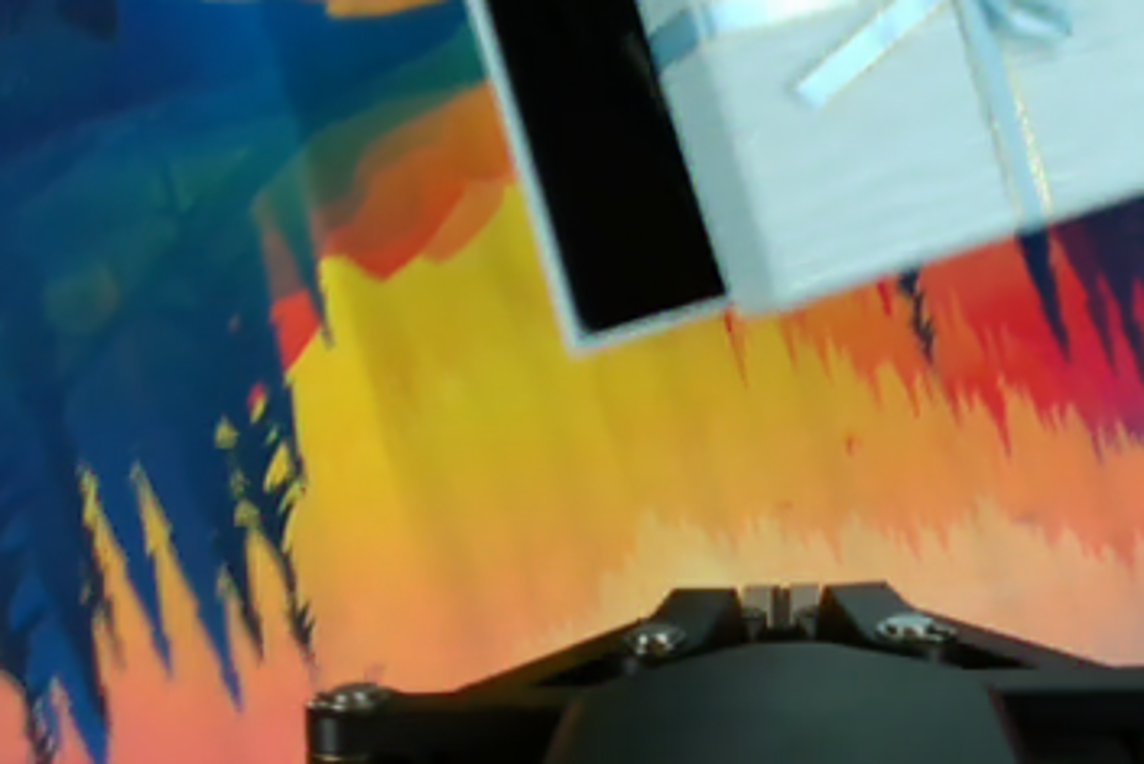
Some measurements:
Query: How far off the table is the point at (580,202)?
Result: It's 5.6 cm up.
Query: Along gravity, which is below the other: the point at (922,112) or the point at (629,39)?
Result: It's the point at (629,39).
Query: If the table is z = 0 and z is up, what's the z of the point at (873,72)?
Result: Its height is 8.8 cm.
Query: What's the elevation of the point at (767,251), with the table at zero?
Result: Its height is 9.9 cm.
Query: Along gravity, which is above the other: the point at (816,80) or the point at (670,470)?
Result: The point at (816,80) is higher.
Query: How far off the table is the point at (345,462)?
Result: Its height is 0.0 cm.
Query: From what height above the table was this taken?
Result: The camera is at 45.9 cm.
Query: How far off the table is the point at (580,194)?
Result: Its height is 5.5 cm.
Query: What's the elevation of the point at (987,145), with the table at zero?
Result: It's 8.1 cm up.
